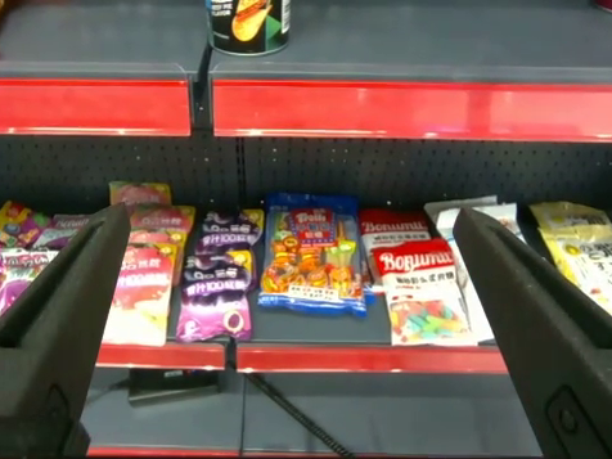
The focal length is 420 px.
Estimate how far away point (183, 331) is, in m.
0.587
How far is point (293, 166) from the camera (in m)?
0.715
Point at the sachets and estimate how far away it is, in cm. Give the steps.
Location: (316, 259)
Opposite edges: (265, 250), (360, 256)
Apparent size = sqrt((360 - 265)**2 + (256 - 250)**2) = 95 px
Real size ~ 14.8 cm
Distance = focal length * real size / apparent size = 420 * 14.8 / 95 = 65.4 cm
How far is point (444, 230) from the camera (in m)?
0.675
